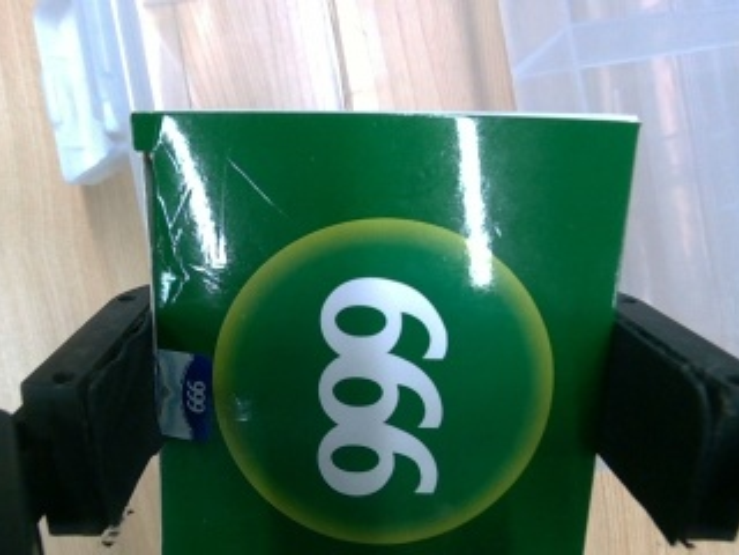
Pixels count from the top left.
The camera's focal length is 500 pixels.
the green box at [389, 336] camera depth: 0.079 metres
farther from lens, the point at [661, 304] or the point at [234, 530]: the point at [661, 304]
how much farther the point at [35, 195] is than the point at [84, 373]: 0.163 metres
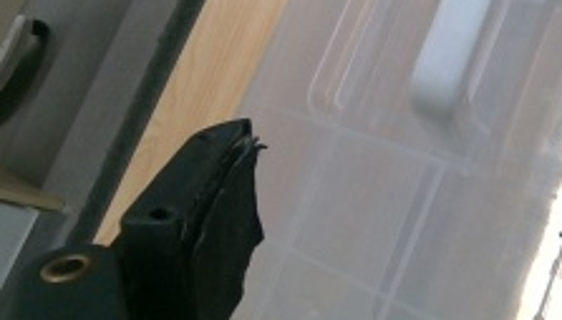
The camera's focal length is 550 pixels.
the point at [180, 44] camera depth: 1.486 metres
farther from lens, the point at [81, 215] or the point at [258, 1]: the point at [81, 215]
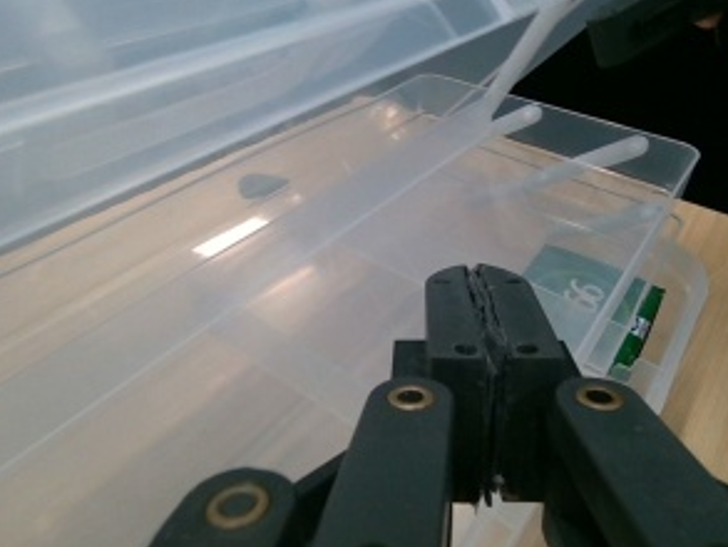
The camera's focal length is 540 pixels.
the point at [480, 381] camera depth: 0.079 metres
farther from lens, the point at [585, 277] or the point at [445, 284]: the point at [585, 277]
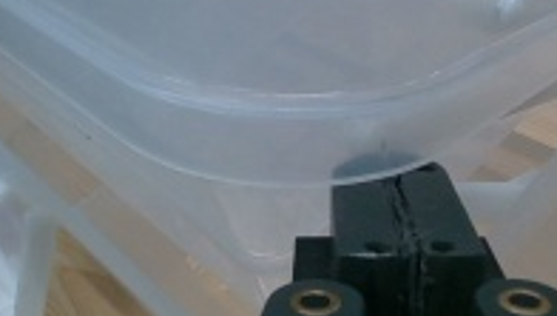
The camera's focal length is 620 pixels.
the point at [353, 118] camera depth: 0.102 metres
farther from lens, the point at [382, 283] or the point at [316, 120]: the point at [316, 120]
